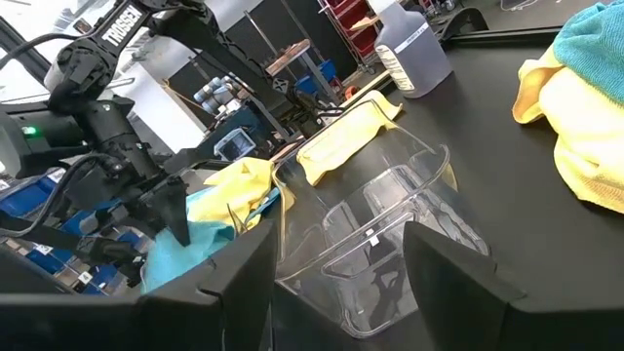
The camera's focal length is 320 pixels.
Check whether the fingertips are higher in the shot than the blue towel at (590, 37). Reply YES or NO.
NO.
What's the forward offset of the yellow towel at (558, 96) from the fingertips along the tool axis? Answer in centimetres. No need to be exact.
The along-axis distance from the fingertips to the yellow towel at (558, 96) works out to 21 centimetres.
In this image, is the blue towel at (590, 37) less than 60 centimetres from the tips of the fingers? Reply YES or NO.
YES
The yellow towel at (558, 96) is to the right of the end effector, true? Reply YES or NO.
YES
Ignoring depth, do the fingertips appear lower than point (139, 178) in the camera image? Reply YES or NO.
YES.
